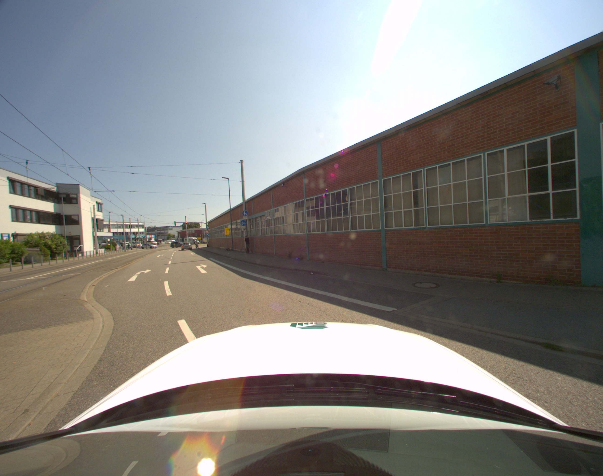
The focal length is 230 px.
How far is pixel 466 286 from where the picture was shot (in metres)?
6.10

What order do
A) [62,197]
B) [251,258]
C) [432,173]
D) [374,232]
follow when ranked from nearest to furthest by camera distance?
[432,173], [374,232], [251,258], [62,197]

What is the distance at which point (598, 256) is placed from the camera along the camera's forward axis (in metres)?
4.81

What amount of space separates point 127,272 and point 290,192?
34.9ft

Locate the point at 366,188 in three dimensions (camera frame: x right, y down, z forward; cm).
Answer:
(268, -206, 987)

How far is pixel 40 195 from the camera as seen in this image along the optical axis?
33.2 meters

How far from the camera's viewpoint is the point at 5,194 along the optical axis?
89.3 ft

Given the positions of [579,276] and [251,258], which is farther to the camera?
[251,258]

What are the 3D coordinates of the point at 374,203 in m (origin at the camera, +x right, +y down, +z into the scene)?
(2.89, -1.37, 9.56)

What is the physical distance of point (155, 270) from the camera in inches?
529

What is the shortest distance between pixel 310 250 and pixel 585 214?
9.95 meters

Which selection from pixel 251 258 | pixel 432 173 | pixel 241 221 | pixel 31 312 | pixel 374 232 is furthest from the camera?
pixel 241 221

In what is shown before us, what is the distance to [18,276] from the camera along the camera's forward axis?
45.1 ft

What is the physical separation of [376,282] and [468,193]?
12.8 feet

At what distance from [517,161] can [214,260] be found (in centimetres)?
1861

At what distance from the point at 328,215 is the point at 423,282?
648cm

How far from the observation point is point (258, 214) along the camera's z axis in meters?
20.4

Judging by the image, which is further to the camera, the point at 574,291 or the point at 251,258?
the point at 251,258

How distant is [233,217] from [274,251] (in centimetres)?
1372

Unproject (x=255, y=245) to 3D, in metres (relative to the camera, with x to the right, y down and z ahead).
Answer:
(-4.84, 0.86, 21.64)

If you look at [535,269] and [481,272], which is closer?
[535,269]

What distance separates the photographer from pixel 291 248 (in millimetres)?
14908

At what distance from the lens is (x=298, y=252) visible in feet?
46.1
